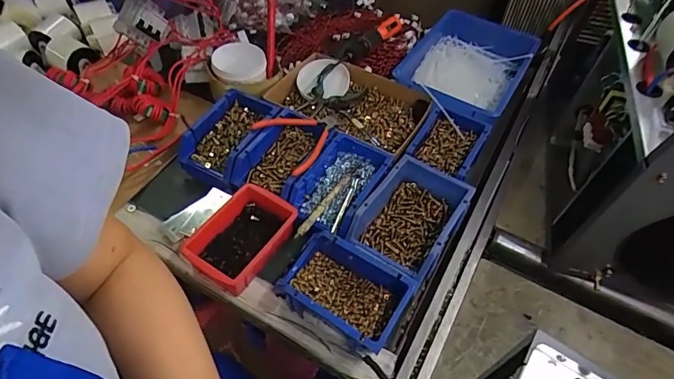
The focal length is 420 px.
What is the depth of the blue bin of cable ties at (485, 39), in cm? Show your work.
Opposite edges: (416, 41), (513, 93)
True size ≈ 22.2 cm
Size in pixels = sqrt((513 - 416)^2 + (93 - 41)^2) = 110 px
Depth = focal length * true size / size in pixels = 420 * 22.2 / 110 = 84.8 cm
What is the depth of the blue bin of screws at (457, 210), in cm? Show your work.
Opposite edges: (436, 169), (382, 260)
True size ≈ 15.6 cm
Size in pixels = sqrt((436 - 382)^2 + (260 - 169)^2) = 106 px
Depth = focal length * true size / size in pixels = 420 * 15.6 / 106 = 61.8 cm
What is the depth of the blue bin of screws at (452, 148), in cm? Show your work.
Opposite edges: (422, 125), (479, 153)
True size ≈ 10.7 cm
Size in pixels = sqrt((479 - 422)^2 + (153 - 125)^2) = 64 px
Depth = focal length * true size / size in pixels = 420 * 10.7 / 64 = 70.2 cm
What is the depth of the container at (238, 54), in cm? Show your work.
Opposite edges: (210, 58), (266, 58)
True size ≈ 9.9 cm
Size in pixels = 266 - 210 = 56 px
Depth = focal length * true size / size in pixels = 420 * 9.9 / 56 = 74.2 cm
